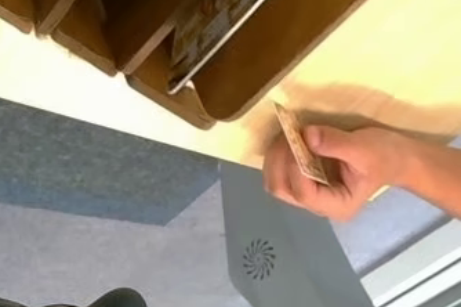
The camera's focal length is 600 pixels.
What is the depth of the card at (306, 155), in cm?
43.4
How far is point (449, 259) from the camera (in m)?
3.150
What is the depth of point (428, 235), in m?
3.203
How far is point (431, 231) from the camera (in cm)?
320.3
